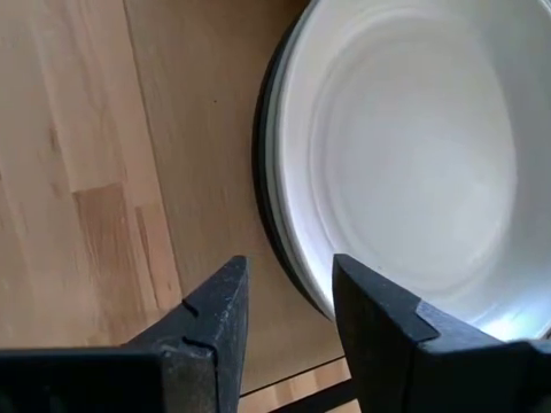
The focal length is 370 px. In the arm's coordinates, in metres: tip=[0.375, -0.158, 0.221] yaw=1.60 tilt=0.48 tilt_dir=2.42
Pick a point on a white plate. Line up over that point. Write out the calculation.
White plate: at (436, 161)
Where the gripper would land: (224, 242)
Offset right in the picture ~ 0.107 m
Offset up in the picture ~ 0.041 m
Picture right, in the arm's axes = (cos(yaw), sin(yaw)) = (cos(1.60), sin(1.60)) = (-0.029, 1.000)
Picture up, in the arm's axes = (-sin(yaw), cos(yaw)) = (-1.000, -0.029)
Move = offset right * picture right + offset up * picture up = 0.107 * (-0.029, 1.000) + 0.041 * (-1.000, -0.029) = (-0.044, 0.106) m
Goal = tip + move = (0.375, -0.158) + (-0.044, 0.106) = (0.331, -0.052) m
Length of the move = sqrt((-0.044)**2 + 0.106**2) = 0.115 m
Lined up to begin with (within 0.02 m)? 0.115 >= 0.02, so no
